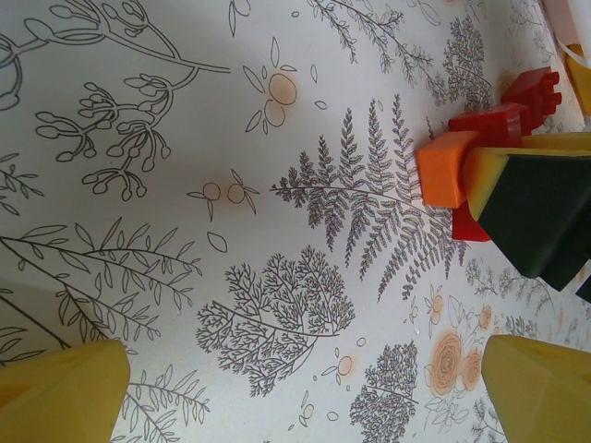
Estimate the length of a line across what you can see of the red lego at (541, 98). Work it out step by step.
Real size ≈ 3.7 cm
Endpoints: (518, 76), (554, 111)
Apparent size = √((554 − 518)² + (111 − 76)²) = 50 px
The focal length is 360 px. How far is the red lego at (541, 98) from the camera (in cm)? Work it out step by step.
Distance from the camera = focal length × real size ÷ apparent size = 360 × 3.7 ÷ 50 = 26.6 cm
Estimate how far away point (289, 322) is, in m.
0.141
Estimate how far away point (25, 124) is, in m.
0.085
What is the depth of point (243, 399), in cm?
12.9
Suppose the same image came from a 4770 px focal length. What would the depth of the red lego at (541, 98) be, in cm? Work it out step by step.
Distance from the camera = focal length × real size ÷ apparent size = 4770 × 3.7 ÷ 50 = 353.0 cm
